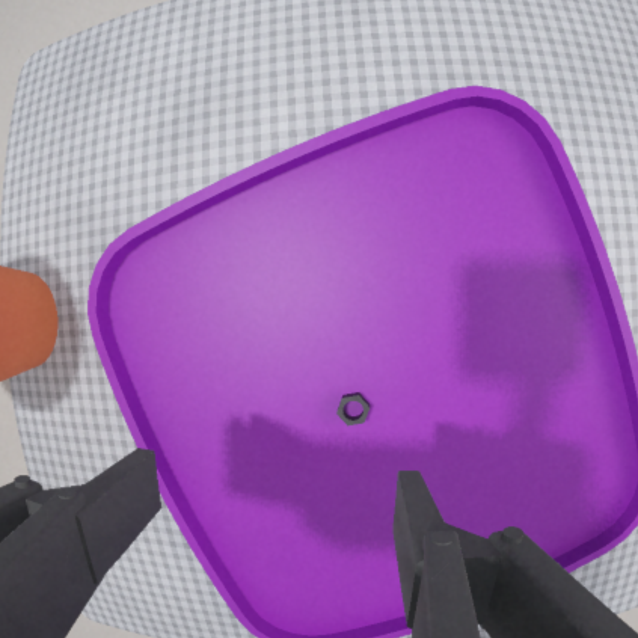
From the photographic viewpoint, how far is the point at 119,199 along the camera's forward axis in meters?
0.196

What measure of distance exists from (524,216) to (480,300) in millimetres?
45

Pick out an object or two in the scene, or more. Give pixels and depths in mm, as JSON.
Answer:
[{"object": "tray", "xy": [403, 311], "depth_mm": 179}, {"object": "nut", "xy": [349, 418], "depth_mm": 180}]

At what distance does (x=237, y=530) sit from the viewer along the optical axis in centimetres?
19.6

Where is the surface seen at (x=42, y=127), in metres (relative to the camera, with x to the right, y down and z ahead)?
(-0.173, -0.116, 0.202)

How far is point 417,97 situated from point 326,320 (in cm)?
11.4

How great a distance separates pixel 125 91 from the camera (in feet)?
0.634

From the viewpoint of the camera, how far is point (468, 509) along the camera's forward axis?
0.594ft

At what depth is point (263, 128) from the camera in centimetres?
18.5

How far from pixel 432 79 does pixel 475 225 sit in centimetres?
7.6

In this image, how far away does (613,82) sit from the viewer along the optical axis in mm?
160

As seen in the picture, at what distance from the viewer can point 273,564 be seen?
19.5 centimetres

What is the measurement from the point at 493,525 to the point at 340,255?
0.153 m

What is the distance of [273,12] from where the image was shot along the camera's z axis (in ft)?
0.593

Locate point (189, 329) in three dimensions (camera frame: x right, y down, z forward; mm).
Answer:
(-61, 5, 192)
